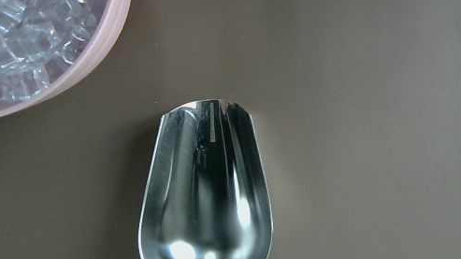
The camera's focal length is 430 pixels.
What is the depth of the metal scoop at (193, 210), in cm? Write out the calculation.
Real size ≈ 9.6 cm
Opposite edges: (143, 202), (271, 223)
Size in pixels = √((271 − 143)² + (223 − 202)²) = 130 px
Depth = focal length × real size / size in pixels = 430 × 9.6 / 130 = 31.8 cm
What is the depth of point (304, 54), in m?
0.346
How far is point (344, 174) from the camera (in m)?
0.344
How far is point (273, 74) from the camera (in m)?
0.347
